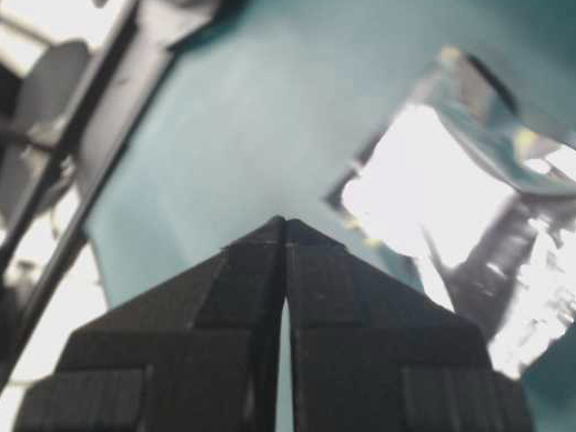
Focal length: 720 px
Now determine: the spot at <115, 146> or the spot at <539, 231>, which is farther from the camera? Return JSON. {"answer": "spot at <115, 146>"}
How distant is the spot at <265, 304> from the spot at <230, 394>? (Unit: inches) Return JSON. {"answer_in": 1.3}
Compute the depth of the spot at <230, 394> in camera coordinates. (Unit: inches) Return JSON. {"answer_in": 3.4}
I need to know if the spot at <569, 418> is closer than 19 inches to the camera. Return JSON. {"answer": true}
